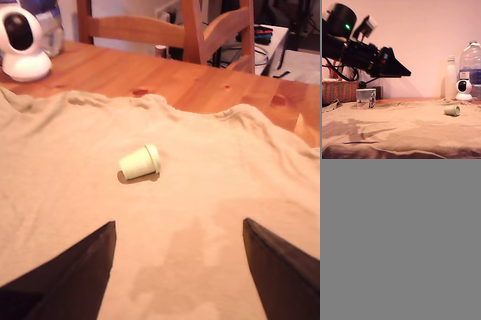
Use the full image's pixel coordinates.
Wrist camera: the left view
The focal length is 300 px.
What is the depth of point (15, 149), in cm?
38.1
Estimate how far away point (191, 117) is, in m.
0.44
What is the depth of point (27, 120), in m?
0.43
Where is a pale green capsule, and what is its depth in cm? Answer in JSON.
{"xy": [140, 162], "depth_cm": 33.2}
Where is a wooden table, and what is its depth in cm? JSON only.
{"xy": [230, 80], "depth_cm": 54.3}
